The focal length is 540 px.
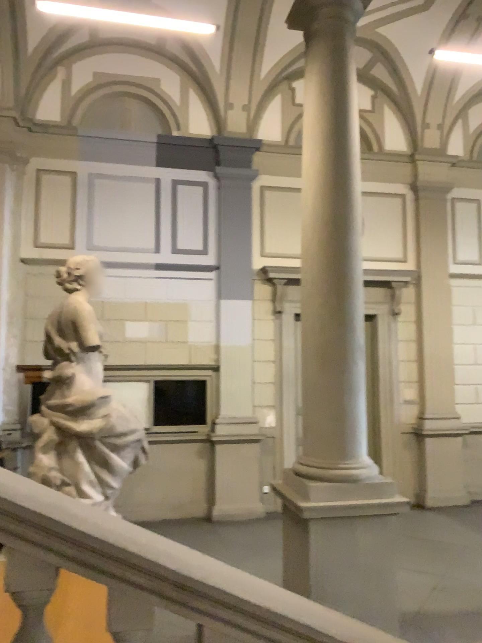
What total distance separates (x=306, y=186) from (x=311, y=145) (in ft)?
1.19

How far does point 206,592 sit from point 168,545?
205mm

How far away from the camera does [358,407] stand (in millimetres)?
4398

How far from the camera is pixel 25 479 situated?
5.08 ft

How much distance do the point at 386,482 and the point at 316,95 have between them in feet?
10.7

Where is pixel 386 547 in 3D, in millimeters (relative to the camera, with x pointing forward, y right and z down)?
(4180, 1123, 1770)

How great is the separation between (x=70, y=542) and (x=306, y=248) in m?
3.44

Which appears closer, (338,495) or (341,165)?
(338,495)

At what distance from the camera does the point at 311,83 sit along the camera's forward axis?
185 inches

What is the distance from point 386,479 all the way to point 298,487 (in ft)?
2.31

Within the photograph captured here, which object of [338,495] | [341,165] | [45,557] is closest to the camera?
[45,557]

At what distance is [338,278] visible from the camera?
4.43 metres

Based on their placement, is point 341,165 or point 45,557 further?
point 341,165

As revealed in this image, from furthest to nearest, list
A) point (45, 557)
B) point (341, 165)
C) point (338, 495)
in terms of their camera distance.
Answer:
point (341, 165)
point (338, 495)
point (45, 557)

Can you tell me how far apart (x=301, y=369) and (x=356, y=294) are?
2.55 ft

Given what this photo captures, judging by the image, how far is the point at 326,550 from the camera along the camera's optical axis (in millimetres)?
4117

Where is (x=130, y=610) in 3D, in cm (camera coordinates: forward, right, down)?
(156, -32, 84)

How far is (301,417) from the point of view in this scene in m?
4.43

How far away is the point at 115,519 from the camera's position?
1.64 metres

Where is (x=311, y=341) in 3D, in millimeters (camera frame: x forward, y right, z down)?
(4453, 573, 182)

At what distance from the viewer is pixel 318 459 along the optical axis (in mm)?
4359

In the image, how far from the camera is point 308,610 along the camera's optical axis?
1.64m
